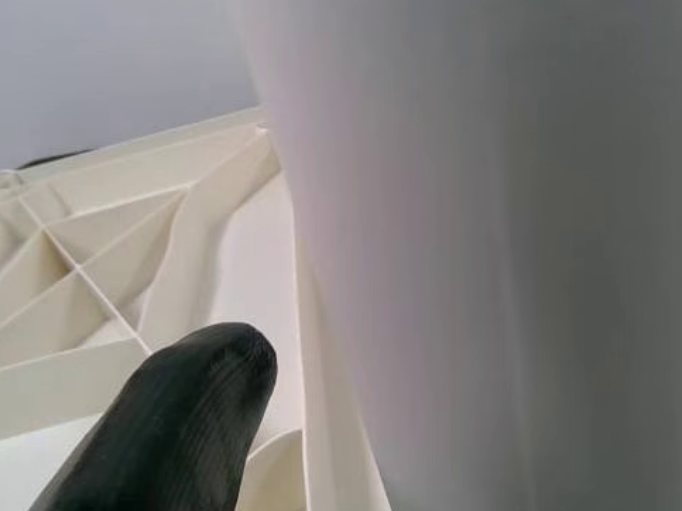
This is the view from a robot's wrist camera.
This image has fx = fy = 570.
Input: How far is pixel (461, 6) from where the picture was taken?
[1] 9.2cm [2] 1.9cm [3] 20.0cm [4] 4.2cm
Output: [4]
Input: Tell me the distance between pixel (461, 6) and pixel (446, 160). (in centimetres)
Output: 1.2cm.
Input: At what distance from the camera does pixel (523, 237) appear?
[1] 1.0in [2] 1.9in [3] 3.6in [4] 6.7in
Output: [2]
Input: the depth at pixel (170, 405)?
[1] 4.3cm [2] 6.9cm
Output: [2]
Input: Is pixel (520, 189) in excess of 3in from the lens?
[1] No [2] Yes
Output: [1]
